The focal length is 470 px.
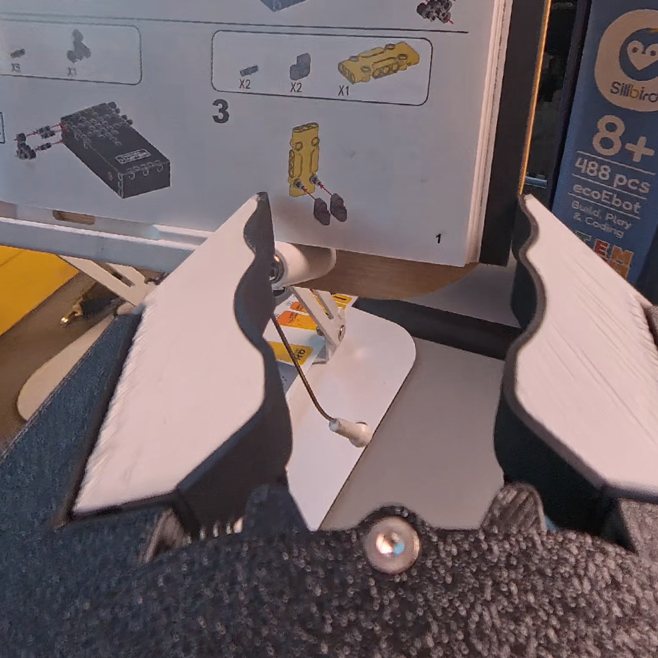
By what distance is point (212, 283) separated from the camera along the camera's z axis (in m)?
0.101

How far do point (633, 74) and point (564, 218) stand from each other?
93 mm

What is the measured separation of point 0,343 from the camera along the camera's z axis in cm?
39.1

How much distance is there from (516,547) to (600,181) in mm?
239

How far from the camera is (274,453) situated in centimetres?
7.9

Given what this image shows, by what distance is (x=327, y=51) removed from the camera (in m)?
0.129

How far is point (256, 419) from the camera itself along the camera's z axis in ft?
0.247

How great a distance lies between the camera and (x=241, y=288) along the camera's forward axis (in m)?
0.099

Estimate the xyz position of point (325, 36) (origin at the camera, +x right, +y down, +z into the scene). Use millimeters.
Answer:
(-1, -87, 127)

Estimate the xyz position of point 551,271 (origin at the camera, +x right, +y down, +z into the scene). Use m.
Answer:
(0.047, -0.013, 0.093)

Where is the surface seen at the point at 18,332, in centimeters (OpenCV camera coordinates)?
(-22.5, -0.7, 39.6)

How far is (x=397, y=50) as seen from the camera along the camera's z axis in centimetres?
12.1

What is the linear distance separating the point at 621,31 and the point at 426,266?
150mm

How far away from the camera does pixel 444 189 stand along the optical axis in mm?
131

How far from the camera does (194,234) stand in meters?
0.164
